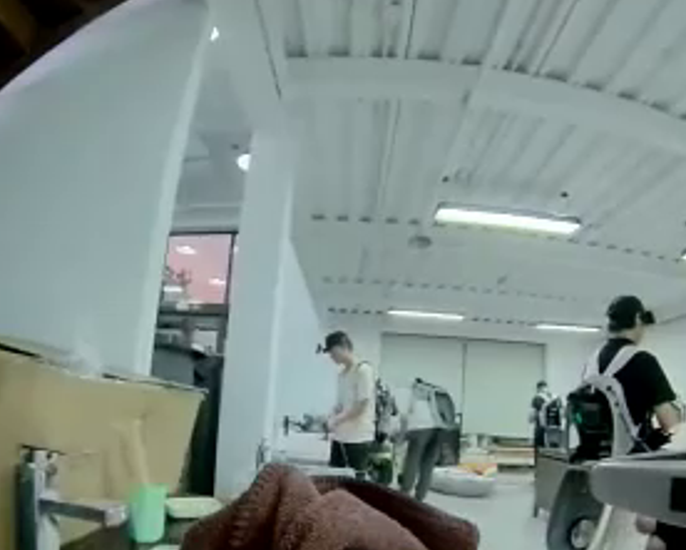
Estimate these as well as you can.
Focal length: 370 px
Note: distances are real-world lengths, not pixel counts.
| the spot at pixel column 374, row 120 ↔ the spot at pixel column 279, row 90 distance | 0.8 meters. |
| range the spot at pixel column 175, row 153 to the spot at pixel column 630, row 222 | 3.9 meters. |
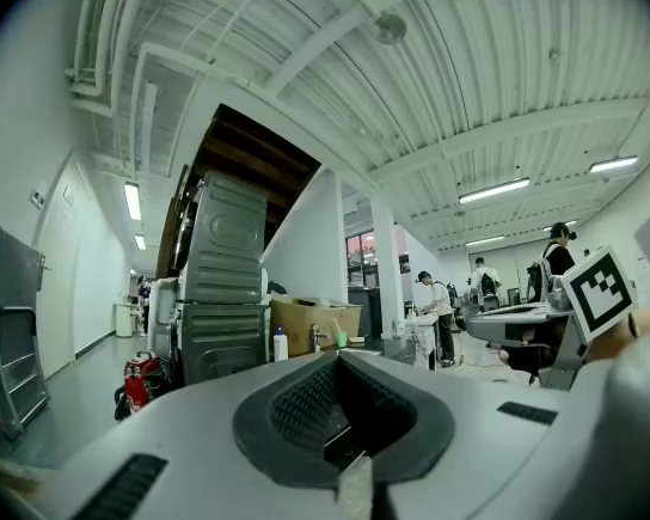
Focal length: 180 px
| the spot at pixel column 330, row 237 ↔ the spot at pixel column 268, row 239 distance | 1.1 meters. |
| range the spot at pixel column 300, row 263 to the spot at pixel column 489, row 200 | 3.8 meters. |
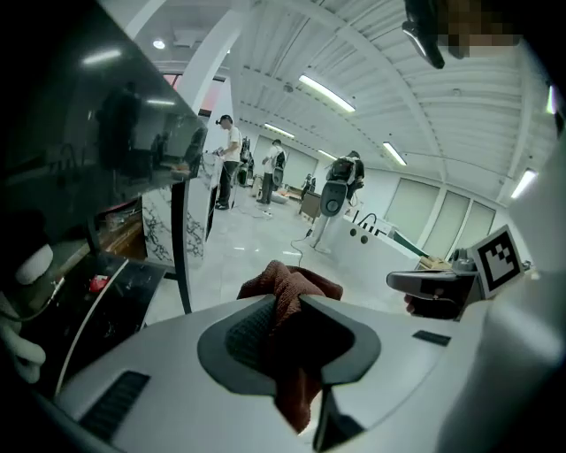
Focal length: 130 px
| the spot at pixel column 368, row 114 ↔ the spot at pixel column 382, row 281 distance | 3.4 meters. |
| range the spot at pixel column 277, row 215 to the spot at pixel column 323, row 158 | 4.3 meters. |
